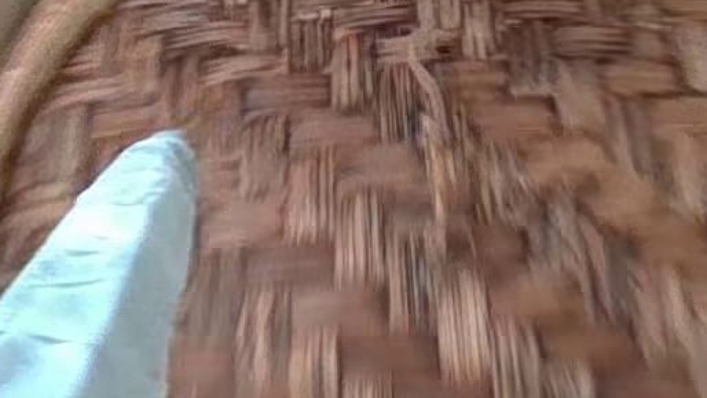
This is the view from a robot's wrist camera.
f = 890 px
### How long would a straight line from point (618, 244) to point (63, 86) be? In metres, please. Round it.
About 0.18 m

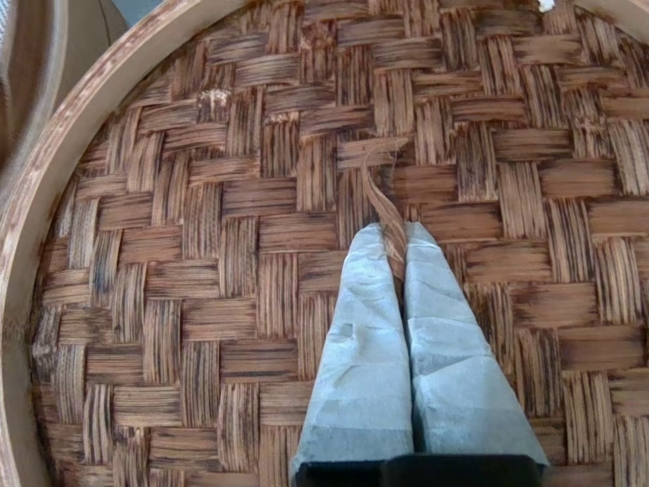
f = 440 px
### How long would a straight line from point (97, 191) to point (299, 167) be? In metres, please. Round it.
About 0.08 m

